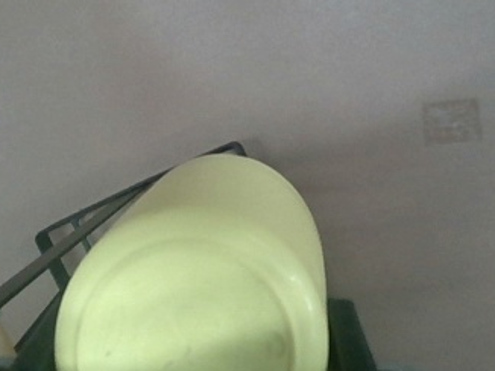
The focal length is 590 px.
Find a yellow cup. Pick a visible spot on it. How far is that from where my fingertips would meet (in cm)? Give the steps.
Where the fingertips would meet: at (209, 326), depth ~ 16.4 cm
Yellow cup: at (192, 329), depth ~ 12.0 cm
Ahead = object depth - fingertip depth = 12.0 - 16.4 = -4.4 cm
Right of the fingertips ~ -0.1 cm
Down from the fingertips ~ -1.5 cm
Straight-line distance = sqrt(ahead**2 + right**2 + down**2) = sqrt((-4.4)**2 + (-0.1)**2 + (-1.5)**2) = 4.6 cm
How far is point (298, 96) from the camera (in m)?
0.322
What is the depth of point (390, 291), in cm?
32.7
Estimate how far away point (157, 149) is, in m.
0.334
